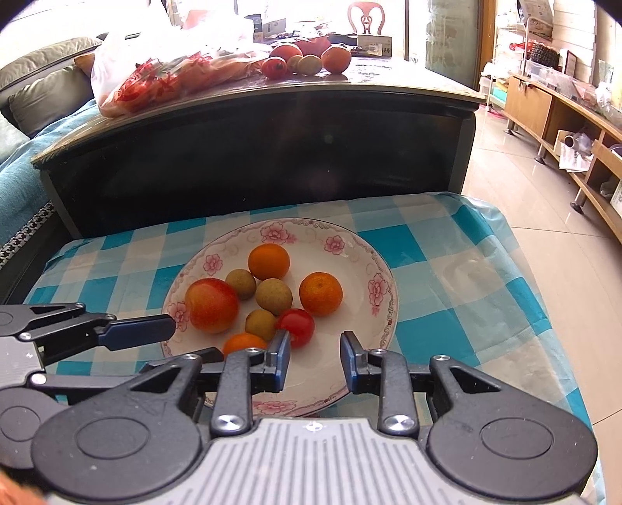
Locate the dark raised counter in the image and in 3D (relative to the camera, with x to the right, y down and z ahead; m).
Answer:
[272,128], at (-0.039, -0.141, 0.259)

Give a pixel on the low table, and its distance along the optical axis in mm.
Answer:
(467, 280), 225 mm

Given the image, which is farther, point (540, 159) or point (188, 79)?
point (540, 159)

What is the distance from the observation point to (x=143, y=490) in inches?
1.29

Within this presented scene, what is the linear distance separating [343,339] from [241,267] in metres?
0.154

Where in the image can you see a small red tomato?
(296,326)

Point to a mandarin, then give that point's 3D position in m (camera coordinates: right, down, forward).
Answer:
[321, 293], at (0.006, 0.015, 0.202)

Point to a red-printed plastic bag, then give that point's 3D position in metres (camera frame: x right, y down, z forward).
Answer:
(167,74), at (-0.163, -0.222, 0.239)

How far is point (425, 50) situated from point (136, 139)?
251.7cm

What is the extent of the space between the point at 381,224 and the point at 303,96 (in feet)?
0.488

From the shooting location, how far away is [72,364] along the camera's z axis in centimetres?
19.7

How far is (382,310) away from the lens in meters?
0.191

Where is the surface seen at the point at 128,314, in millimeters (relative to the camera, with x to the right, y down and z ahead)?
(-177, 41, 238)

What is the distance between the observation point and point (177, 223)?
32.2 cm

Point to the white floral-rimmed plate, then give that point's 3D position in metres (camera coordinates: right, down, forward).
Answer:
(373, 268), at (0.046, -0.003, 0.215)

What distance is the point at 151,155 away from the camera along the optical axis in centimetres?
27.0

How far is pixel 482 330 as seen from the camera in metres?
0.192

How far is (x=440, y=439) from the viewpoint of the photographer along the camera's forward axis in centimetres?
5.0

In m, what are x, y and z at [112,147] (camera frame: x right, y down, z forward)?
(-0.237, -0.148, 0.259)

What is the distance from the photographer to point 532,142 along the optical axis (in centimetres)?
115.5

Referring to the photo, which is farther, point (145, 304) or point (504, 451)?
point (145, 304)

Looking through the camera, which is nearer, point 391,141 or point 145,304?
point 145,304

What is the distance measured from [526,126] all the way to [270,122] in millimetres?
1446
